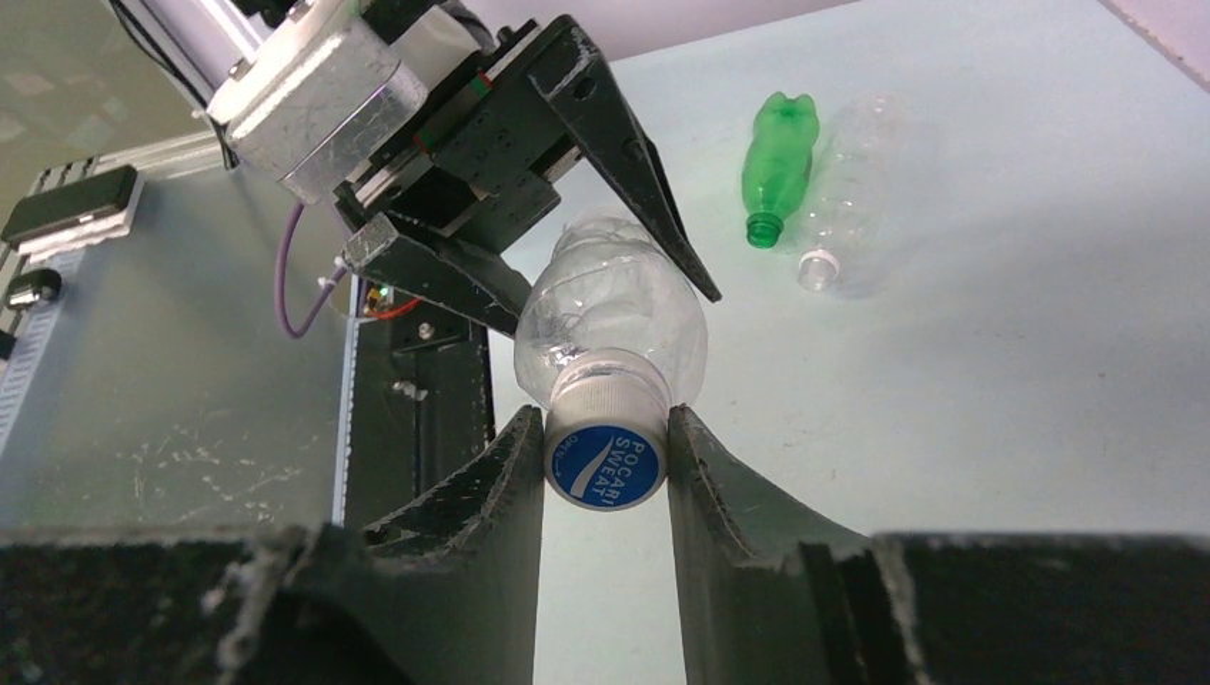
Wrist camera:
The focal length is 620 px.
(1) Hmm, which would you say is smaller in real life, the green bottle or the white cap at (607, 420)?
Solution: the white cap
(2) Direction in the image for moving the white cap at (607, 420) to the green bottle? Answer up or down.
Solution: up
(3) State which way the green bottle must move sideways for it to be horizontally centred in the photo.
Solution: left
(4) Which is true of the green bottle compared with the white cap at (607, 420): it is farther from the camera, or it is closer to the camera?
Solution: farther
